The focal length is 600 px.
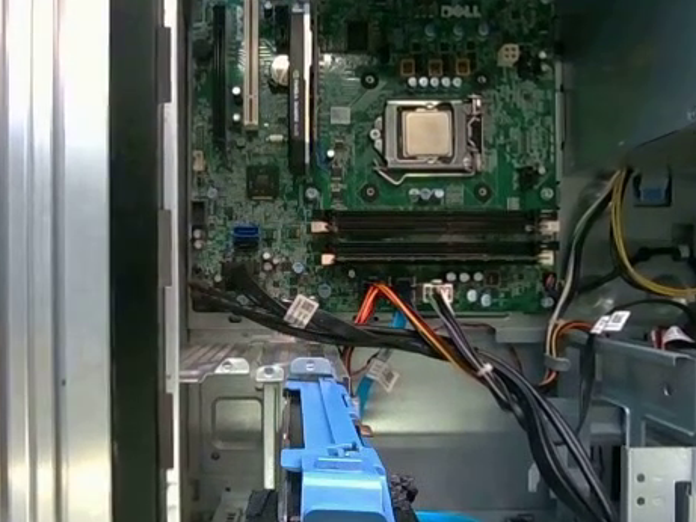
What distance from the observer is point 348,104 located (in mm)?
402

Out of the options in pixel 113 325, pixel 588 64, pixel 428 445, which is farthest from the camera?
pixel 428 445

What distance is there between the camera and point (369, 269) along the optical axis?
394 mm

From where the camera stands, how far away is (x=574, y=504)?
0.984ft

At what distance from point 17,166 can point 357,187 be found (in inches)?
9.32

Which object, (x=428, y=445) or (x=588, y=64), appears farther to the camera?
(x=428, y=445)

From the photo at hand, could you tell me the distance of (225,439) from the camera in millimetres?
401

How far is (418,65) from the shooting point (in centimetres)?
40.6

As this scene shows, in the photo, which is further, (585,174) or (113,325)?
(585,174)

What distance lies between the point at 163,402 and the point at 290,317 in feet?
0.34

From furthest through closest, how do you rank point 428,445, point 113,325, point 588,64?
point 428,445, point 588,64, point 113,325

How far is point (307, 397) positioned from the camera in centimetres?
20.3

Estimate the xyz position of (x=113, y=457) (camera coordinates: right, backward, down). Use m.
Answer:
(-0.095, -0.232, 0.080)

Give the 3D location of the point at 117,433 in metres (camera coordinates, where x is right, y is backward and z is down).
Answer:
(-0.093, -0.232, 0.070)

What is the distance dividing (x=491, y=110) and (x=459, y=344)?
0.536ft

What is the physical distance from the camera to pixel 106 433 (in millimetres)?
396

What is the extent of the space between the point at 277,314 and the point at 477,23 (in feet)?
0.79

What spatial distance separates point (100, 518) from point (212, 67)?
31.9 centimetres

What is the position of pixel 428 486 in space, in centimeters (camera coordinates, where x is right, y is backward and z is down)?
(5.5, -41.6, 15.7)

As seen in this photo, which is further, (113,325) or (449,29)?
(449,29)

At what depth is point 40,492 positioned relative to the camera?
0.39 meters

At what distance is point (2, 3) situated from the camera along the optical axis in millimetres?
401

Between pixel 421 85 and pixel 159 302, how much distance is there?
0.25m
